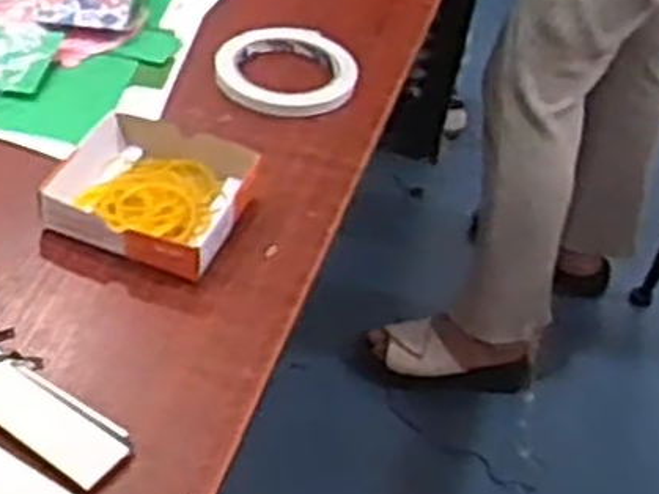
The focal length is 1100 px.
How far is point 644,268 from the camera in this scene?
1.882 metres

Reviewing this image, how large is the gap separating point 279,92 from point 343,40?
8.2 centimetres

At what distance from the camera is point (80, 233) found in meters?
0.671

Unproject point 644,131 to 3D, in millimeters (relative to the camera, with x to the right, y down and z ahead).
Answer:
(473, -181, 1779)

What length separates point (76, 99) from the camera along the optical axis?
77.9cm

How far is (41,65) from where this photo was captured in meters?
0.780

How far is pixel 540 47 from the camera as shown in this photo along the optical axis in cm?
140.3

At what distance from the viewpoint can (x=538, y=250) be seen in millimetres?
1601

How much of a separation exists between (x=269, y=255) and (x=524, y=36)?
0.811 metres

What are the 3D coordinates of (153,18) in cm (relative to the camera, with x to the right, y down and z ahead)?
(-14.6, -19.0, 88.8)

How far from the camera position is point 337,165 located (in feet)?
2.536

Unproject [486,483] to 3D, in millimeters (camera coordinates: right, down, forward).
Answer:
(202, 315, 1538)

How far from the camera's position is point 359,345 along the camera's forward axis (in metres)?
1.644

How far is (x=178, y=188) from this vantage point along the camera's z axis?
69.8 cm

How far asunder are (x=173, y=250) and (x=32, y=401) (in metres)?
0.130
